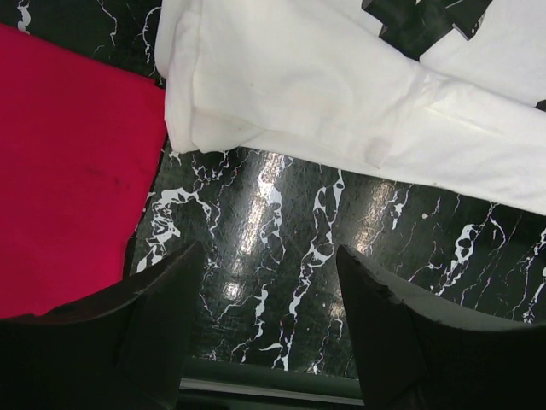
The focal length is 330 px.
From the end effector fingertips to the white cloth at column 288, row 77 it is 6.7in.
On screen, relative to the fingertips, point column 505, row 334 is lower.
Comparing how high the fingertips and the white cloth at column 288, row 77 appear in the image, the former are lower.
